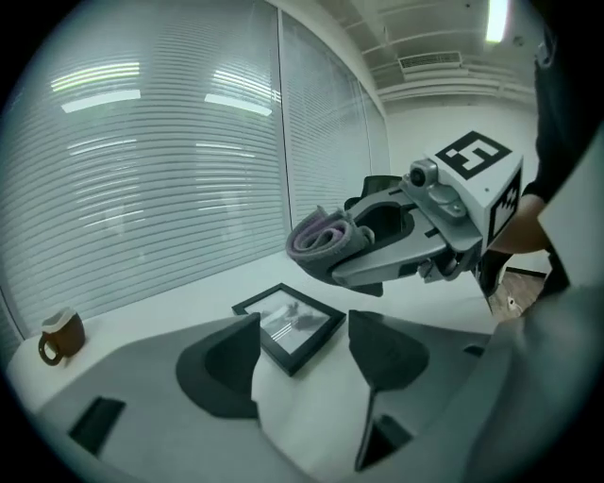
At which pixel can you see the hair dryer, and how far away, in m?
The camera can't see the hair dryer from here.
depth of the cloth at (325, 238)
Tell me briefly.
The distance from the camera to the cloth at (325, 238) is 0.110 metres.
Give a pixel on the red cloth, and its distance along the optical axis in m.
I don't see a red cloth.
